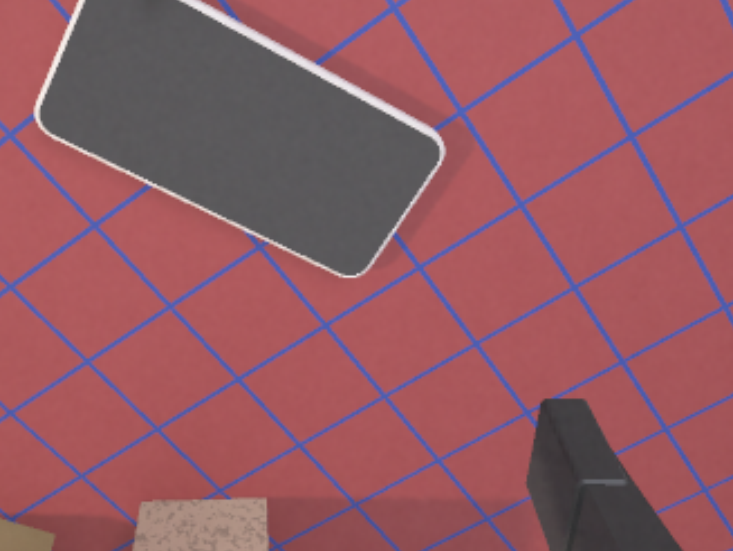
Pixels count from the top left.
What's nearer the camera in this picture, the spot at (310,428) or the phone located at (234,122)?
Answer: phone located at (234,122)
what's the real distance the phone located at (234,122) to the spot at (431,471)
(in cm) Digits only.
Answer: 20.7
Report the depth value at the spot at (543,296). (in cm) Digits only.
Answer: 38.8
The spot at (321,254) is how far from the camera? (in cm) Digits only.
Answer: 35.6
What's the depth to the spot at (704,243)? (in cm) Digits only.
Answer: 38.3
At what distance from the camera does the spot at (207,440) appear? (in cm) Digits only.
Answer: 40.7
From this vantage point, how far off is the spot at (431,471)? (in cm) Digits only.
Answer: 43.1
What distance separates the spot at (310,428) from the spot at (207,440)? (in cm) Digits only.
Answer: 5.1
